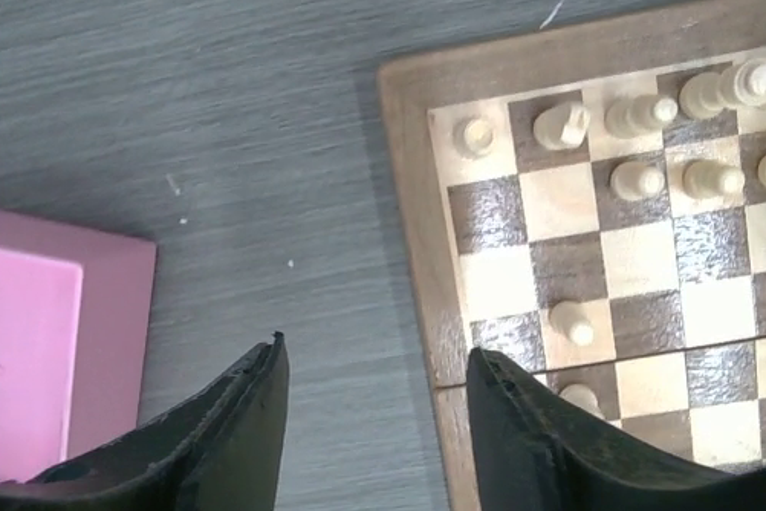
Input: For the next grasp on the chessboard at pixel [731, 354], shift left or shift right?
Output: The chessboard at pixel [731, 354]? right.
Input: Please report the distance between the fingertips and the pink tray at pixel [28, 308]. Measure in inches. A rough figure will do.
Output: I'd put it at 9 inches.
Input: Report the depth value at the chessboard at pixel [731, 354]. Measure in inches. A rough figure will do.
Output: Estimated at 10 inches.
